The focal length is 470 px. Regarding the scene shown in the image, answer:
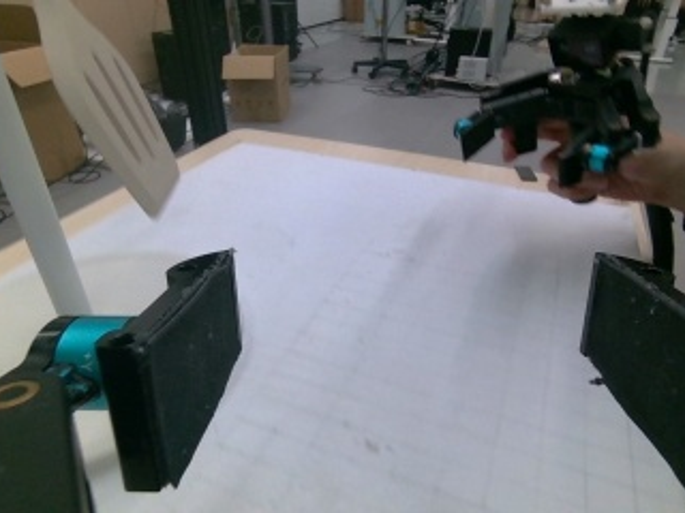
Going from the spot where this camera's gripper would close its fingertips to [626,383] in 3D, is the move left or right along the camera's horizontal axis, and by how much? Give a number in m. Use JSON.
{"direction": "right", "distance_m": 0.039}

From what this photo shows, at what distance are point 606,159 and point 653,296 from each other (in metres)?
0.234

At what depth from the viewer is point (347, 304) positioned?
0.361m

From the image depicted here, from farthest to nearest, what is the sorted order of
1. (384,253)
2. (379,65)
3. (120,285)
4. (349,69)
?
(349,69), (379,65), (384,253), (120,285)

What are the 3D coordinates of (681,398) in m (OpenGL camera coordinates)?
(0.054, -0.023, -0.071)

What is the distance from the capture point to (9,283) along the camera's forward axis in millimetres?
398

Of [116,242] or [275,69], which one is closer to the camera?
[116,242]

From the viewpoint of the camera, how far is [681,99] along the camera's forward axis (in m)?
3.164

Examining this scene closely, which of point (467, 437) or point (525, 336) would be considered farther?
point (525, 336)

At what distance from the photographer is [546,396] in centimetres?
28.4

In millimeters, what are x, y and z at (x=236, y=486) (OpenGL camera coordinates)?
(-54, -118, -241)

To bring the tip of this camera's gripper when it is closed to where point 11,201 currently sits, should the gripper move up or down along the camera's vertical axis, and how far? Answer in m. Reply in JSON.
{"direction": "up", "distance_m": 0.037}

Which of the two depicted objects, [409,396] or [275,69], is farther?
[275,69]

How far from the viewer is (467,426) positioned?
0.879 ft

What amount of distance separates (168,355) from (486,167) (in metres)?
0.610

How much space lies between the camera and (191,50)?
1280 mm

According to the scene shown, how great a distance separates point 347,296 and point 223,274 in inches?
10.84

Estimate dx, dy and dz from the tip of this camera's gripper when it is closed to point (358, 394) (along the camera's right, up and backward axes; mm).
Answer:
(-5, -79, -176)

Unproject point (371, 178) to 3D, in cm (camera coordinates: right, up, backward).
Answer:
(3.5, 9.3, -55.5)

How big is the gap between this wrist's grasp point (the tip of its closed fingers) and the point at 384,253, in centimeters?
30.8

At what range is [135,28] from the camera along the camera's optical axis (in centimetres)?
283.8

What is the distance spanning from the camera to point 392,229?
0.456 m

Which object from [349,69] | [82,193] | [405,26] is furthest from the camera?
[405,26]

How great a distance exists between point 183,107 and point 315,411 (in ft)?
7.858

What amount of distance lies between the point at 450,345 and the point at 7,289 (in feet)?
1.101

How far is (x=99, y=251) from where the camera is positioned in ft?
1.403

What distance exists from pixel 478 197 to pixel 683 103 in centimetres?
351.1
